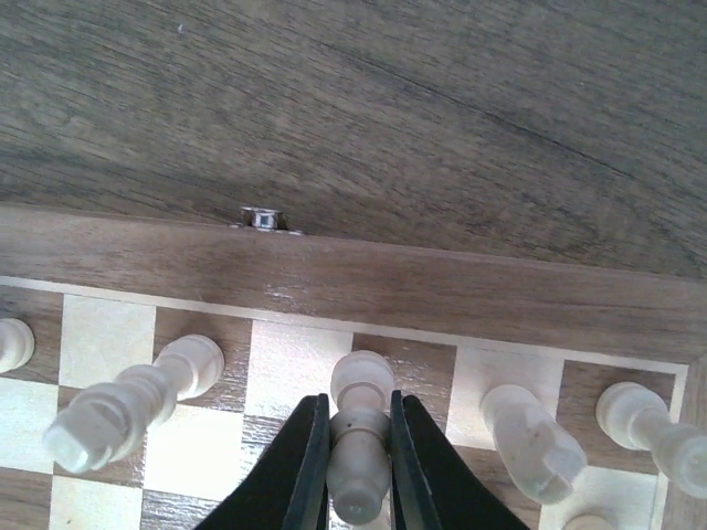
Find the distance between pixel 304,40 and the camera. Use mm.

That's 148 mm.

What's the spatial distance between pixel 401,401 and pixel 619,504, in mm?

approx 90 mm

Straight-line distance, pixel 581,301 to pixel 357,458, in mm?

80 mm

I'd like the distance from the camera to pixel 357,458. Use mm.

82 mm or so.

In terms of distance from the camera, by what margin does pixel 619,504 exceed pixel 401,401, in mm?

Roughly 40 mm farther from the camera.

If I'm looking through this camera, how far away is pixel 581,301, in mm?

It's 122 mm away.

i need the depth for pixel 362,81
Use mm.

Depth: 147 mm.

Please tell me the depth of pixel 44,234 as seen from the camera. Use mm.

Around 134 mm.

